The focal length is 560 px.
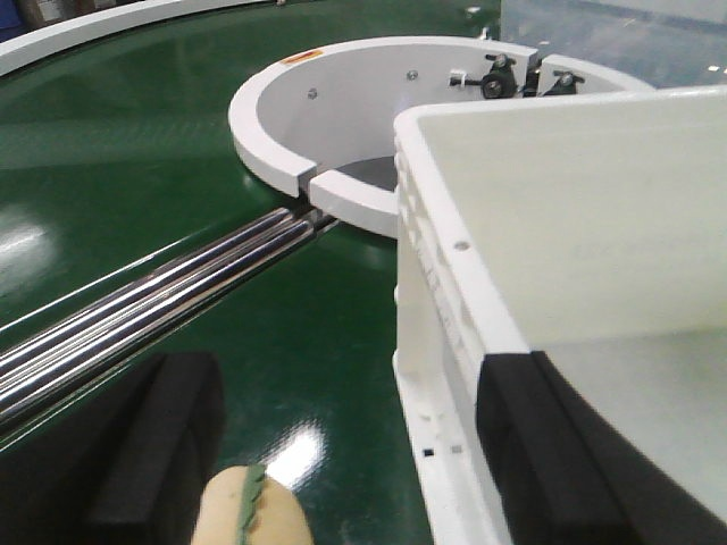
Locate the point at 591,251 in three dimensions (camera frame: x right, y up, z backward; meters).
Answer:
(0.180, 0.002, -0.413)

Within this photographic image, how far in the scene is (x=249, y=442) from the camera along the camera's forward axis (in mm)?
420

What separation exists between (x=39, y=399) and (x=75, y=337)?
69mm

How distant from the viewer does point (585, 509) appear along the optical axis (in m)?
0.069

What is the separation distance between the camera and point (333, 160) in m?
1.104

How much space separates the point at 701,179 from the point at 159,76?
0.926 m

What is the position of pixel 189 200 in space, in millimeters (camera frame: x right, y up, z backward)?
(-193, 66, -694)

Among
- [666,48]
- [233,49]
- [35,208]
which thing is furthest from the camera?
[233,49]

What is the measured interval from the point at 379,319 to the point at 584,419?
17.07 inches

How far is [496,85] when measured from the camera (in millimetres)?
1004

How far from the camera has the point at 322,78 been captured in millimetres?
1008

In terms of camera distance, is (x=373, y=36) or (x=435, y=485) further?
(x=373, y=36)

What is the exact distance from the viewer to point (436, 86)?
107.0 centimetres

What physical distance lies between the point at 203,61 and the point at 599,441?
1.141 metres

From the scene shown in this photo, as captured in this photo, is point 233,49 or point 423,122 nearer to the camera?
point 423,122

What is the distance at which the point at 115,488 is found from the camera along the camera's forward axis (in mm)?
78

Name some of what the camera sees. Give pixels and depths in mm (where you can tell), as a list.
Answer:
- white ring-shaped hub (342, 126)
- cream toy (252, 512): 308 mm

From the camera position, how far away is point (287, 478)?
1.300ft
